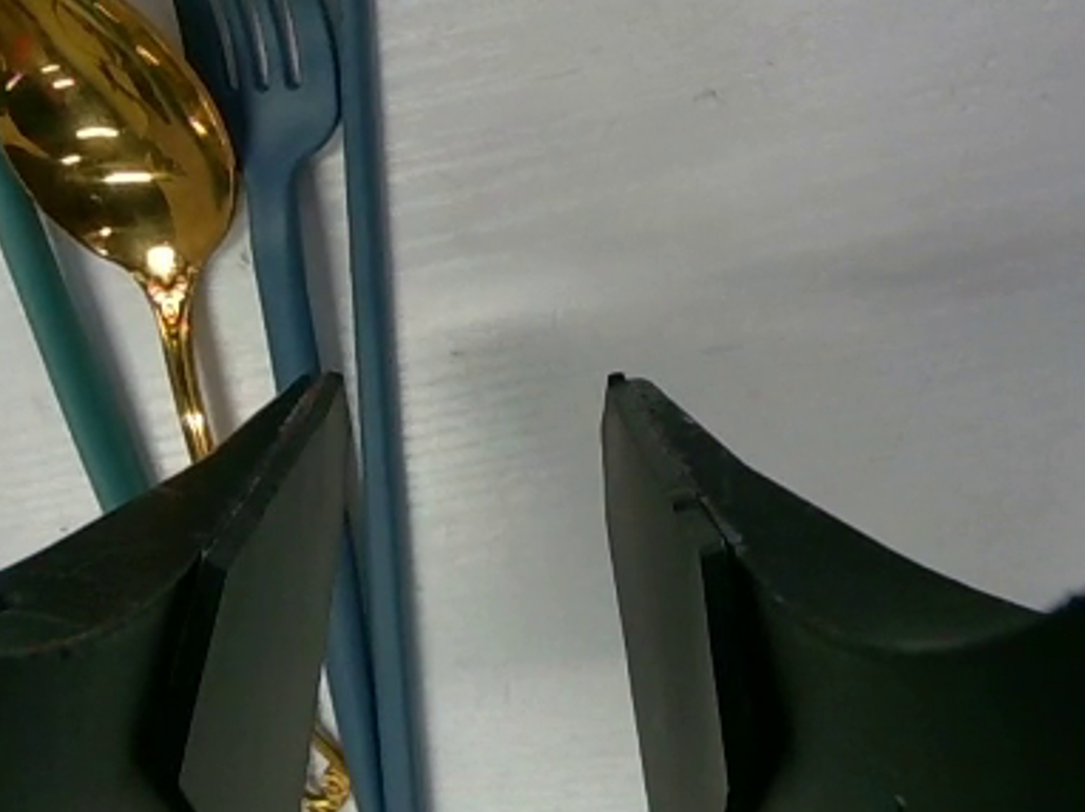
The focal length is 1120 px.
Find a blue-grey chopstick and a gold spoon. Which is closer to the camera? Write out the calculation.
Blue-grey chopstick: at (370, 421), depth ≈ 17.8 cm
Gold spoon: at (106, 123), depth ≈ 15.0 cm
Compare the depths: 15.0 < 17.8
Closer: gold spoon
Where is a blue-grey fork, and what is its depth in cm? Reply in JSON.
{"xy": [254, 24], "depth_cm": 16.1}
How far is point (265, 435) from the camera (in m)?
0.117
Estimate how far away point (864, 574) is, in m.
0.080
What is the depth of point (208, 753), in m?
0.074
